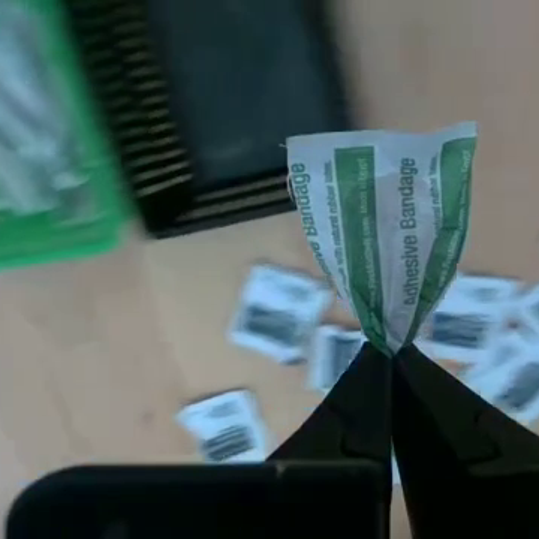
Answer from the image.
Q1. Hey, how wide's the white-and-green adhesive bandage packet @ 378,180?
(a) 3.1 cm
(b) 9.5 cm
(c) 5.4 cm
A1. a

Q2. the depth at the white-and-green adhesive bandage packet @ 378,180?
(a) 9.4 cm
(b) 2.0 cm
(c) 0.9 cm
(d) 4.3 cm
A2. a

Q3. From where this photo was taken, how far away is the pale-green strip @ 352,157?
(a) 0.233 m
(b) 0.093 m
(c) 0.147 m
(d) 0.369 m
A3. b

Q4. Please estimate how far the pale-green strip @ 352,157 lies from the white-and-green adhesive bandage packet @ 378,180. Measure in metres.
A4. 0.007 m

